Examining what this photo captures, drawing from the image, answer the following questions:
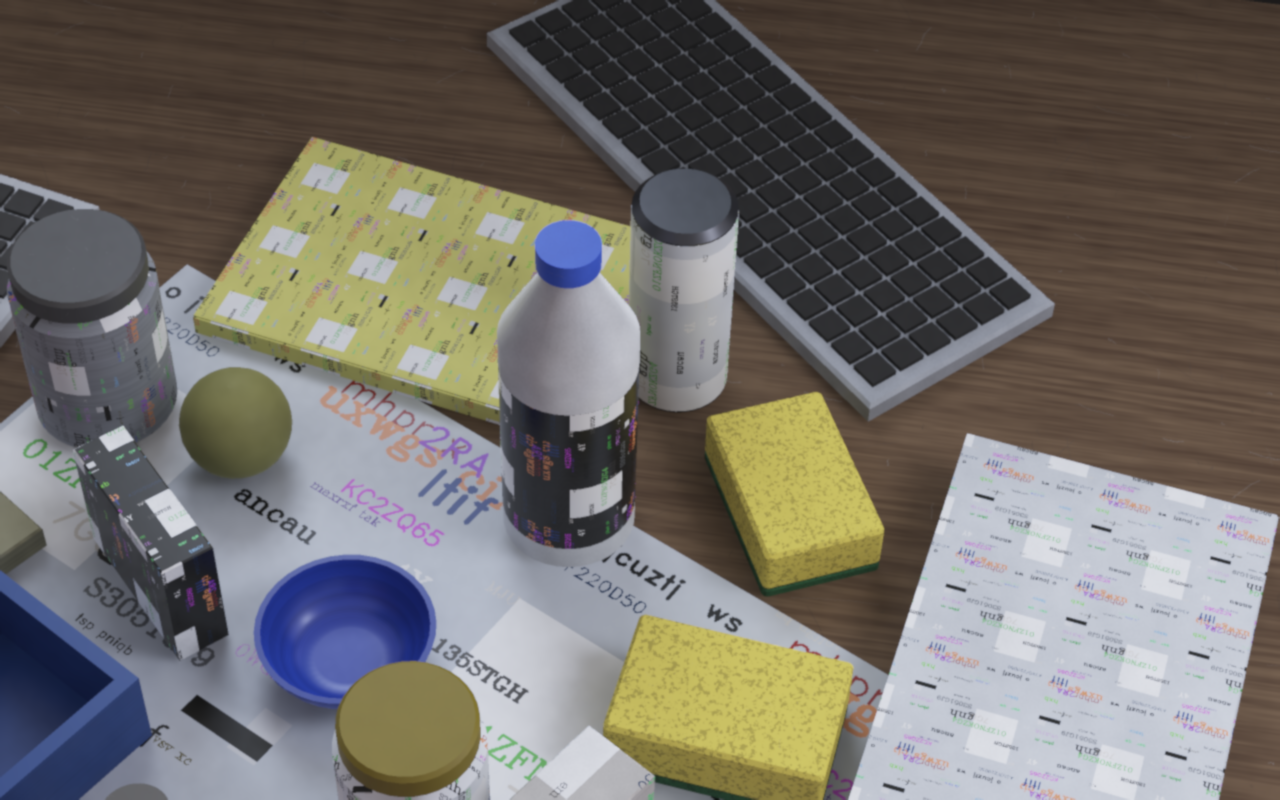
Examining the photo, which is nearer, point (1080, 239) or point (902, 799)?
point (902, 799)

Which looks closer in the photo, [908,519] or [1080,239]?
[908,519]

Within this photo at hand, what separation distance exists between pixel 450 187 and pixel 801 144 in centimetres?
20.1

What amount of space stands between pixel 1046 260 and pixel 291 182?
0.424 meters

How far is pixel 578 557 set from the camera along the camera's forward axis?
48.92 inches

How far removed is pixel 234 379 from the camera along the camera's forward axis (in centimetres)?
124.9

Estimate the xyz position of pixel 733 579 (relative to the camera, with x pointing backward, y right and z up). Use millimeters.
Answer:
(-1247, 47, -89)

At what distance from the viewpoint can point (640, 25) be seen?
148.9 centimetres

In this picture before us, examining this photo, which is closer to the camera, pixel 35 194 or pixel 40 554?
pixel 40 554

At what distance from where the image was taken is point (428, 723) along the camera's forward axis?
3.500 feet

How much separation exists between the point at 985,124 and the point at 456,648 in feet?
1.562

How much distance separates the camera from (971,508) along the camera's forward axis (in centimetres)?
123.4

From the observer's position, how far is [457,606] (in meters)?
1.231

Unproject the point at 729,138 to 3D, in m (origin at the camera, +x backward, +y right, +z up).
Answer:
(-1.428, 0.051, 0.149)

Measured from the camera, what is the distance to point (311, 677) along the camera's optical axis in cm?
119.7

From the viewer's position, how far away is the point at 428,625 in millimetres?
1194

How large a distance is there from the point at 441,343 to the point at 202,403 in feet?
0.467
